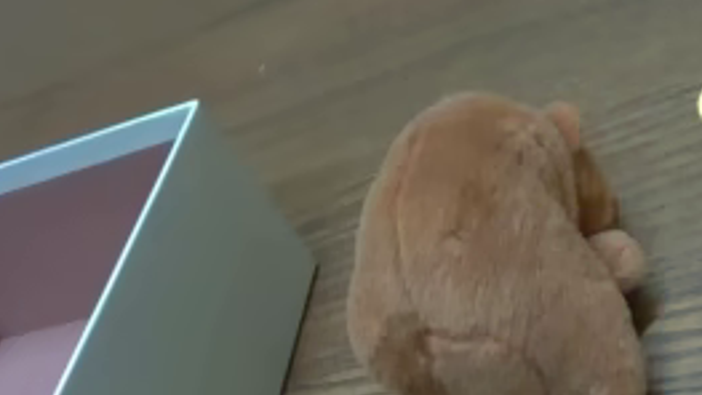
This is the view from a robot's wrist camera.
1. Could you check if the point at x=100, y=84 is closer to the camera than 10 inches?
Nope.
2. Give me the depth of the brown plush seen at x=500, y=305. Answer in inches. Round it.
9 inches.
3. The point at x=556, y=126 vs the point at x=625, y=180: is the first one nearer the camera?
Yep.
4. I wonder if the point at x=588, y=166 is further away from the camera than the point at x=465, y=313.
Yep.
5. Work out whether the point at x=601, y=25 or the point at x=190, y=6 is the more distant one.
The point at x=190, y=6.
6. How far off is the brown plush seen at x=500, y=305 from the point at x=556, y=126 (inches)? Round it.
3 inches.
